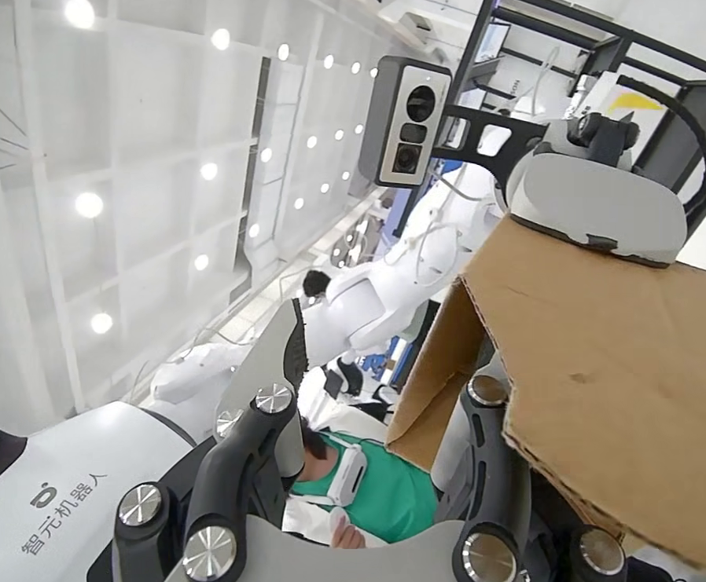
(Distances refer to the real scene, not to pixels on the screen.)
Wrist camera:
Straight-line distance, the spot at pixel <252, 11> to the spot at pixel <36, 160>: 2.64 m.
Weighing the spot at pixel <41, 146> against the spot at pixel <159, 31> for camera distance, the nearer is the spot at pixel <41, 146>.
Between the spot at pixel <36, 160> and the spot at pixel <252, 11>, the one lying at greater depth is the spot at pixel <252, 11>.
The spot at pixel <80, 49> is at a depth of 2.72 m.
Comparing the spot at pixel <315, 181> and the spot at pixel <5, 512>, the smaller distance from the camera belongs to the spot at pixel <5, 512>.
